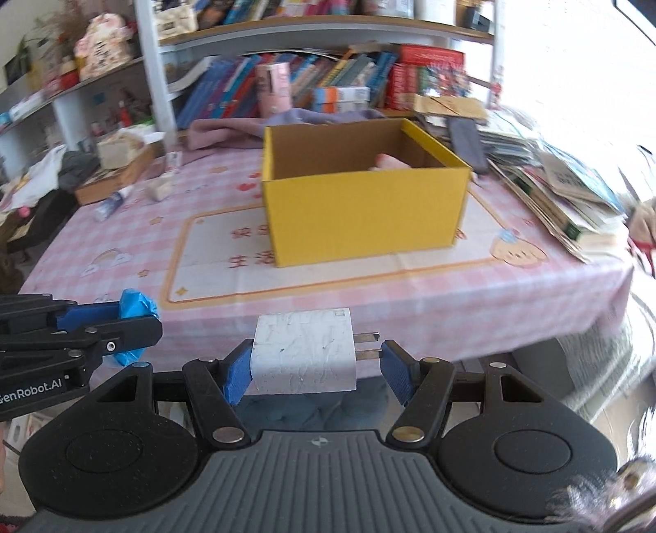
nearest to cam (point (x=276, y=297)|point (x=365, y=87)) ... Point (x=276, y=297).
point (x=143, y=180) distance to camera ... 63 cm.
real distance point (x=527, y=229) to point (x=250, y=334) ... 46 cm.
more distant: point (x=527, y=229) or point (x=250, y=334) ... Point (x=527, y=229).
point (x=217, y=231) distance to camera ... 45 cm.
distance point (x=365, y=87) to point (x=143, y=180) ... 62 cm.
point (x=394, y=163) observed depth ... 41 cm.
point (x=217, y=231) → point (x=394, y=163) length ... 28 cm.
